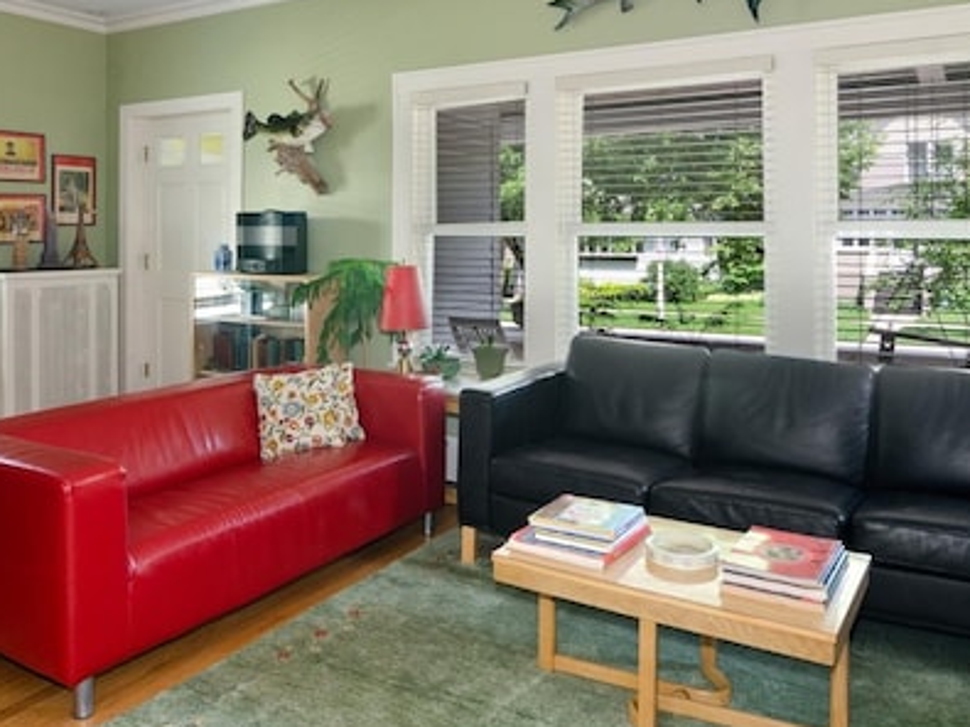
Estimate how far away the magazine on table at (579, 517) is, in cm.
256.3
